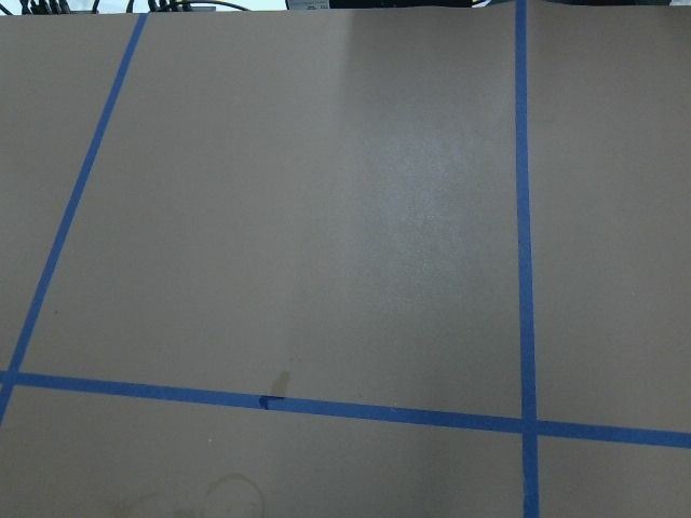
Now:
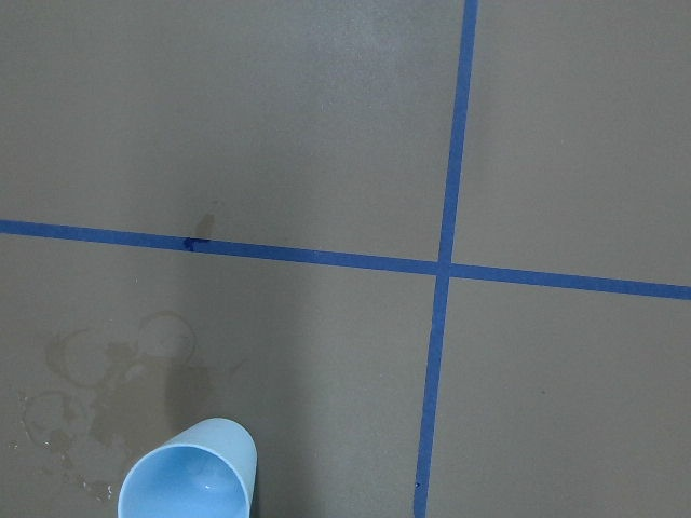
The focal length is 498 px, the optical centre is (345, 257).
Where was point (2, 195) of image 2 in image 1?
[97, 356]
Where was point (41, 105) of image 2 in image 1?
[145, 276]
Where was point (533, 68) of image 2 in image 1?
[590, 229]
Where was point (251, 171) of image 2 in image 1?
[327, 329]
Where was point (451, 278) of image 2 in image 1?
[540, 437]
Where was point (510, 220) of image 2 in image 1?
[593, 373]
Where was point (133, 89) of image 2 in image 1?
[225, 260]
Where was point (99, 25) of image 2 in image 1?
[202, 211]
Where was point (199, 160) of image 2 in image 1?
[279, 320]
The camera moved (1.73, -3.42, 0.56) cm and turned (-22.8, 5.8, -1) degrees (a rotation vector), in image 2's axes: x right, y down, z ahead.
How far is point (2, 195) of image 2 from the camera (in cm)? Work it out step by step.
Same point in image 1: (97, 356)
Lens distortion: small
Corrected for the turn = (97, 356) rotated by (22.8, -5.8, 1) degrees = (29, 150)
Disparity in y = 150 - 195 = -45 px
Pixels from centre = 150 - 257 = -107 px
Depth = (focal length · move down - pixels from centre · move ahead) / disparity = (498 · (-3.42) - (-107) · 0.56) / (-45) = (-1703.16 - (-59.92)) / (-45) = -1643.24 / (-45) = 36.5 cm
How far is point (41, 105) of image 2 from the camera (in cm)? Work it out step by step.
Same point in image 1: (145, 276)
Lens distortion: small
Corrected for the turn = (145, 276) rotated by (22.8, -5.8, 1) degrees = (68, 61)
Disparity in y = 61 - 105 = -44 px
Pixels from centre = 61 - 257 = -196 px
Depth = (focal length · move down - pixels from centre · move ahead) / disparity = (498 · (-3.42) - (-196) · 0.56) / (-44) = (-1703.16 - (-109.76)) / (-44) = -1593.4 / (-44) = 36.2 cm
